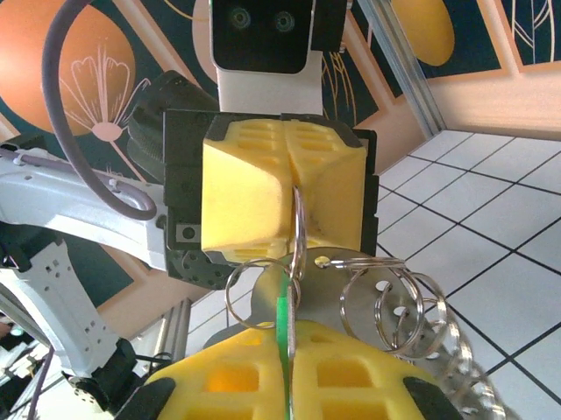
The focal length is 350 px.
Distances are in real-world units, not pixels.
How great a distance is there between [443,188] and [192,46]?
556mm

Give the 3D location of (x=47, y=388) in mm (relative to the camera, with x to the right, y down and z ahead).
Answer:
(-443, 334, 653)

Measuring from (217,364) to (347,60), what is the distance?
2.608 ft

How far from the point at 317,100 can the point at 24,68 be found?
75.0cm

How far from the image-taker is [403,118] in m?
0.811

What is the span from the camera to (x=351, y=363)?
70mm

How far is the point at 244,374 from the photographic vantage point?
71 millimetres

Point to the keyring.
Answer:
(298,227)

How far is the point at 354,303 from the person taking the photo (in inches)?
3.78

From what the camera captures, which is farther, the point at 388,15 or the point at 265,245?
the point at 388,15

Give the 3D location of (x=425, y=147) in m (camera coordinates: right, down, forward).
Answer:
(0.316, -0.144, 0.751)

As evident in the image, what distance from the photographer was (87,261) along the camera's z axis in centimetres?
77.6

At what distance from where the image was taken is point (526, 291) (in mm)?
350

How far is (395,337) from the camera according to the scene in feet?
0.323

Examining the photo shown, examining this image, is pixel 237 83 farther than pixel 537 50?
No

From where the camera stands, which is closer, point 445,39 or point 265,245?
point 265,245

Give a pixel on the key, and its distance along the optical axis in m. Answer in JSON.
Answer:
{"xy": [291, 323], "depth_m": 0.078}

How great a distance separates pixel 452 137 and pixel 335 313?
0.732 m

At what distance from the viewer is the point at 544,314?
322mm
